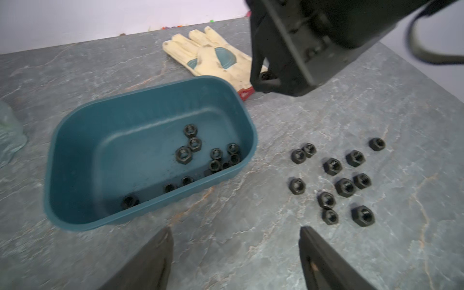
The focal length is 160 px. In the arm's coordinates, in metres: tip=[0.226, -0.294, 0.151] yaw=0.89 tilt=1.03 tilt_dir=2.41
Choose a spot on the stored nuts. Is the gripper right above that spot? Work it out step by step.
Stored nuts: pixel (195, 144)
Where the gripper would land: (225, 244)
Error right in the image ≈ -0.055 m
Error up in the image ≈ 0.137 m
Image right, in the arm's axes = (cos(yaw), sin(yaw)) = (cos(0.89), sin(0.89)) = (0.629, 0.777)
Image up, in the arm's axes = (-sin(yaw), cos(yaw)) = (-0.777, 0.629)
Move = error right × image right + error up × image up = -0.055 × (0.629, 0.777) + 0.137 × (-0.777, 0.629) = (-0.141, 0.043) m
Goal = tip + move = (0.226, -0.294) + (-0.141, 0.043) = (0.085, -0.251) m
Distance to move = √((-0.141)² + 0.043²) = 0.147 m
Lined up (within 0.02 m)? 0.147 ≥ 0.02, so no
